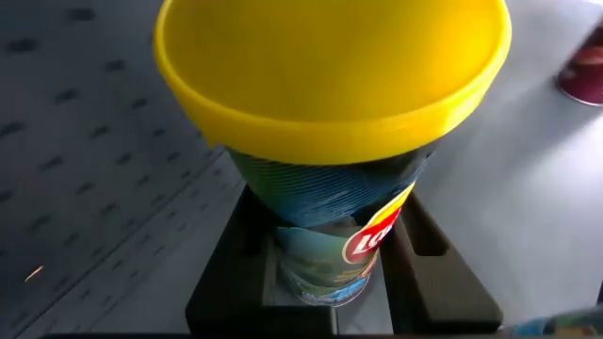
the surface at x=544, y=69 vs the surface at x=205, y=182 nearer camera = surface at x=205, y=182
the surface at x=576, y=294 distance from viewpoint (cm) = 21.7
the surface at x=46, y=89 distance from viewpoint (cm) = 15.0
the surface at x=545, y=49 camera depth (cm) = 38.0
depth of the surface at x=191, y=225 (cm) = 27.7
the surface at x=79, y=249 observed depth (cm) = 20.3
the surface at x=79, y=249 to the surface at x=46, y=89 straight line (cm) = 10.8
